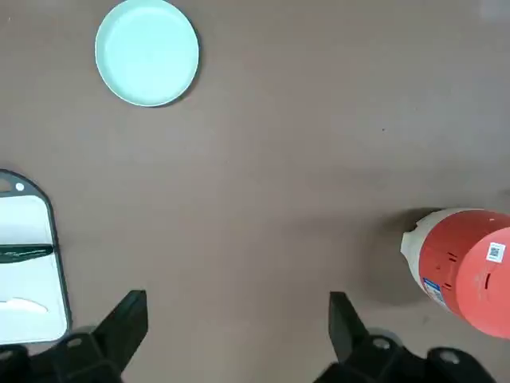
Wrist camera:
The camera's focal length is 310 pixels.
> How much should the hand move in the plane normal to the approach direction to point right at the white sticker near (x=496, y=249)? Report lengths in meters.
0.336m right / 0.057m down
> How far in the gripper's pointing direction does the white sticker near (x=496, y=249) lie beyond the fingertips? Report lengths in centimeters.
Roughly 26.8cm
